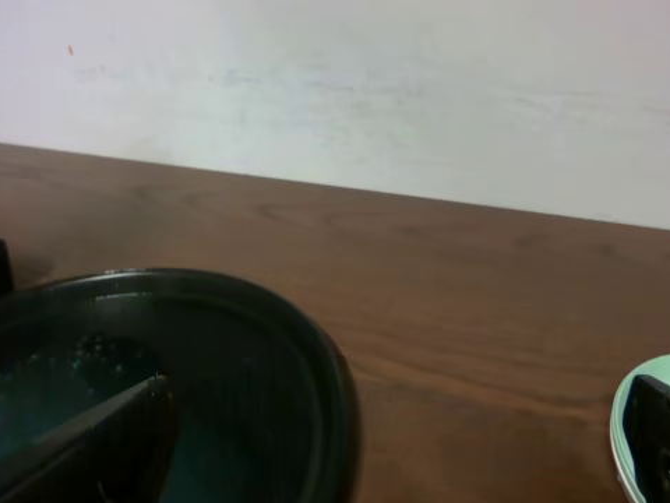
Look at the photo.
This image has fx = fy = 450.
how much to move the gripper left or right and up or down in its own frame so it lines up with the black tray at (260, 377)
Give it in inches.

It's 3.8 inches to the left and 5.8 inches down in the gripper's frame.

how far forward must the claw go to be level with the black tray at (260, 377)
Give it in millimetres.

The black tray at (260, 377) is 185 millimetres ahead.

